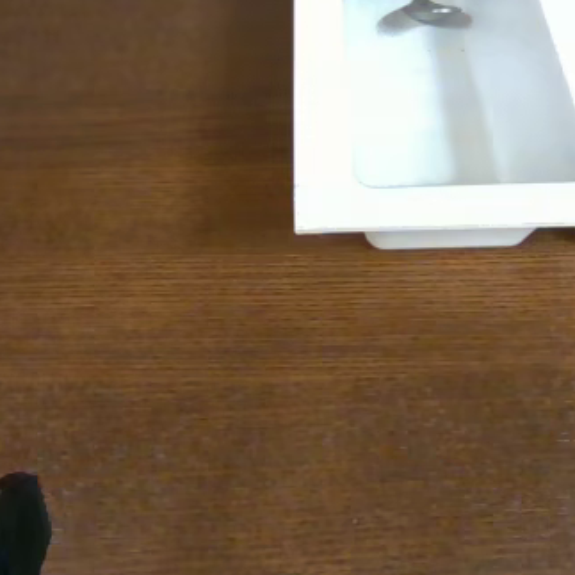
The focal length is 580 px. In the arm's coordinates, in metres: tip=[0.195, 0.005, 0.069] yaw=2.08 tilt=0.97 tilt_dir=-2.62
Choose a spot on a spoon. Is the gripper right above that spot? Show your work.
Spoon: pixel (426, 11)
Going straight down, the gripper lands at: (324, 552)
Offset right in the image ≈ 0.047 m
Offset up in the image ≈ 0.240 m
Image right, in the arm's axes = (cos(yaw), sin(yaw)) = (cos(2.08), sin(2.08)) = (-0.487, 0.873)
Image up, in the arm's axes = (-sin(yaw), cos(yaw)) = (-0.873, -0.487)
Move = offset right × image right + offset up × image up = 0.047 × (-0.487, 0.873) + 0.240 × (-0.873, -0.487) = (-0.232, -0.076) m
Goal = tip + move = (0.195, 0.005) + (-0.232, -0.076) = (-0.037, -0.071) m
Distance to move = √((-0.232)² + (-0.076)²) = 0.244 m
Lined up (within 0.02 m)? 0.244 ≥ 0.02, so no
